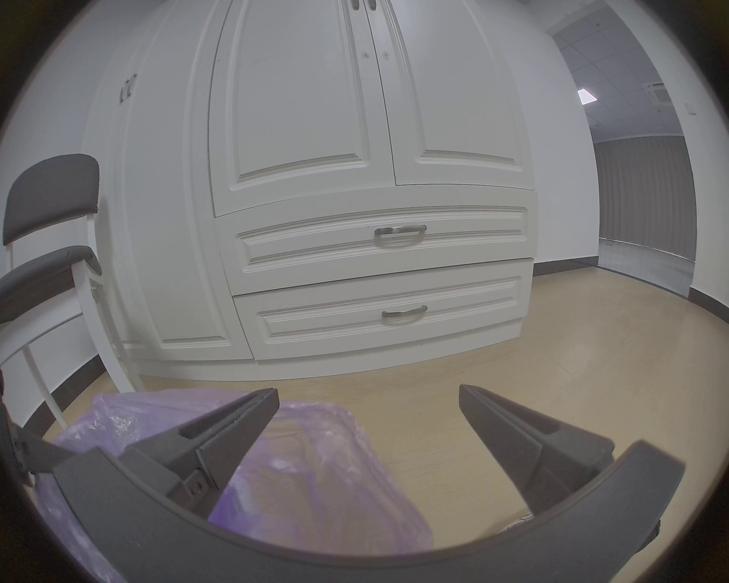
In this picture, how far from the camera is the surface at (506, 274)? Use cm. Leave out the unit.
45.0
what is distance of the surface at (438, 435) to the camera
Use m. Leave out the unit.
0.305
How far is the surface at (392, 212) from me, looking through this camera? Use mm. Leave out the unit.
384
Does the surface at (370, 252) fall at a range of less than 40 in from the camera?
Yes.
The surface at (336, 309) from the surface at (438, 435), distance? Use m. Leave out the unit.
0.336
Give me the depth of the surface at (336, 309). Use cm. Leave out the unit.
44.4
